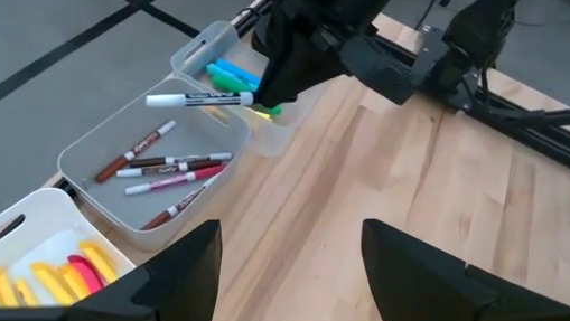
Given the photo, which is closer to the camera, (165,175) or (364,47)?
(364,47)

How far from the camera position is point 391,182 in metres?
0.56

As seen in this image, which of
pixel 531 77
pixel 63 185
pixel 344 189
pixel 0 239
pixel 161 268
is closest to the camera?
pixel 161 268

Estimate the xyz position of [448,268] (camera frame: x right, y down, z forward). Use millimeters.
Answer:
(33, 22, 74)

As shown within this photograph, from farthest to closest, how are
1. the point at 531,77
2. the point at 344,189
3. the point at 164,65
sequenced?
the point at 531,77, the point at 164,65, the point at 344,189

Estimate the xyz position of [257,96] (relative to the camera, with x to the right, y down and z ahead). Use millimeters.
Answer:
(-26, -57, 325)

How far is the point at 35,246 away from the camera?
0.38 meters

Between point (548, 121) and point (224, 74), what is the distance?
554 mm

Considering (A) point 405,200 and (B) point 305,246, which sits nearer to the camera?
(B) point 305,246

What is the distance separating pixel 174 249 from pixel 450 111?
0.71 m

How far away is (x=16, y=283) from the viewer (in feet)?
1.15

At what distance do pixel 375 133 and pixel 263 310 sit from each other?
34.6 cm

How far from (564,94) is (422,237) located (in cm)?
256.2

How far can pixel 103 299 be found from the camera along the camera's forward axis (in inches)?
2.29

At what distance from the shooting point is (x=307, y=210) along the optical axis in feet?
1.64

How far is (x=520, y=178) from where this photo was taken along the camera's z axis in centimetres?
63.7

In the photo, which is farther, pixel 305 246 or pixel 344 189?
pixel 344 189

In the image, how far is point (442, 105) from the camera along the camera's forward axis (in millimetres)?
701

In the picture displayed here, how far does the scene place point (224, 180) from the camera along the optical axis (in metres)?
0.47

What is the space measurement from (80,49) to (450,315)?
1.98 m

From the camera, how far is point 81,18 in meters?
1.81

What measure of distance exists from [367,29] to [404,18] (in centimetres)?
254.1

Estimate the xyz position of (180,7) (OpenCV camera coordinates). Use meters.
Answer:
(-0.600, -0.879, 2.073)
